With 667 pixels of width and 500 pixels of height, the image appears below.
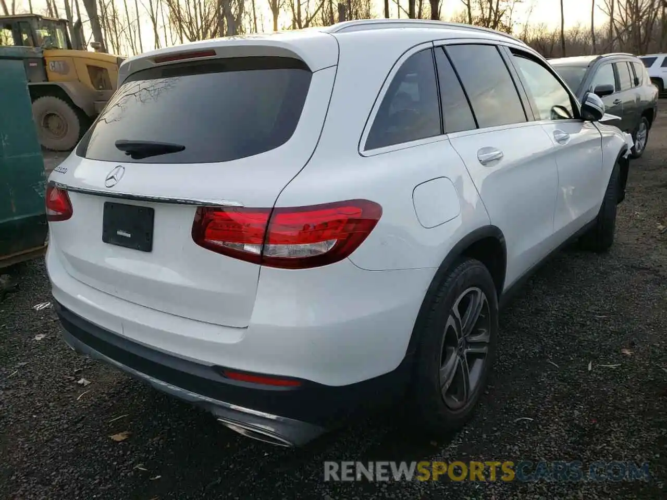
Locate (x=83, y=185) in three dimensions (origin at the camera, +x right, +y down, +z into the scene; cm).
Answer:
(-100, -26, 216)

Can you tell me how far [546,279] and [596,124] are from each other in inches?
48.1

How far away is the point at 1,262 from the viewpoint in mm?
4449

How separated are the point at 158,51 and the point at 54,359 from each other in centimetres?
200

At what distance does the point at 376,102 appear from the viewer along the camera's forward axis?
6.63ft

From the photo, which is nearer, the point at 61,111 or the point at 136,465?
the point at 136,465

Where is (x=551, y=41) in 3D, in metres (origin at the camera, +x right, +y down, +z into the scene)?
(15.65, -14.98, 38.66)

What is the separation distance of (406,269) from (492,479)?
99cm

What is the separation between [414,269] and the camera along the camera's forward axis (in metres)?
1.91

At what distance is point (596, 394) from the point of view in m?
2.68

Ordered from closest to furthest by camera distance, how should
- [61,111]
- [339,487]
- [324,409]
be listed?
[324,409]
[339,487]
[61,111]

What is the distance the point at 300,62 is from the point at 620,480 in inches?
80.1

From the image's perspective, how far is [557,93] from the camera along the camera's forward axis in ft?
12.0

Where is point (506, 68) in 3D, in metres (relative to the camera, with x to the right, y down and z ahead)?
(0.98, -1.03, 3.04)

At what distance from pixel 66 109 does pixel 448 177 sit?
12035 mm

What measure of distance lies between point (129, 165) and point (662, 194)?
6673 mm

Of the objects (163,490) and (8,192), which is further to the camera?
(8,192)

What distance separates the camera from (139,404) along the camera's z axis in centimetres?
278

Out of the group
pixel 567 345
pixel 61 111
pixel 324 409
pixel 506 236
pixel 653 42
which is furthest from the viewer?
pixel 653 42

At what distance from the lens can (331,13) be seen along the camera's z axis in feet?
55.4

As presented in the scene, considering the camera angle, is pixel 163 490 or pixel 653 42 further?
pixel 653 42

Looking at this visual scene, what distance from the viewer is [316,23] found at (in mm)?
18719

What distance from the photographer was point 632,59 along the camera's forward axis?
872 cm
